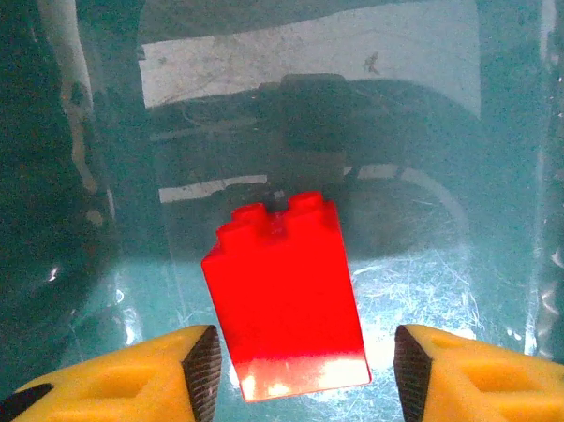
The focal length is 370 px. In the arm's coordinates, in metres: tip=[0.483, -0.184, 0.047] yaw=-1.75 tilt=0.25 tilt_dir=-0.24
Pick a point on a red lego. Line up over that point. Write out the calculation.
Red lego: at (276, 272)
Where the gripper would land: (307, 341)
Offset right in the picture: about -0.007 m
Offset up in the picture: about 0.023 m
Picture right, in the arm's axes = (cos(yaw), sin(yaw)) = (cos(-1.75), sin(-1.75)) = (-0.178, -0.984)
Picture up, in the arm's axes = (-sin(yaw), cos(yaw)) = (0.984, -0.178)
Move = offset right * picture right + offset up * picture up = -0.007 * (-0.178, -0.984) + 0.023 * (0.984, -0.178) = (0.024, 0.003) m
Target = tip + move = (0.483, -0.184) + (0.024, 0.003) = (0.507, -0.181) m
Length of the move = sqrt(0.024^2 + 0.003^2) = 0.024 m
Lined up before the move (within 0.02 m)? 0.024 >= 0.02, so no
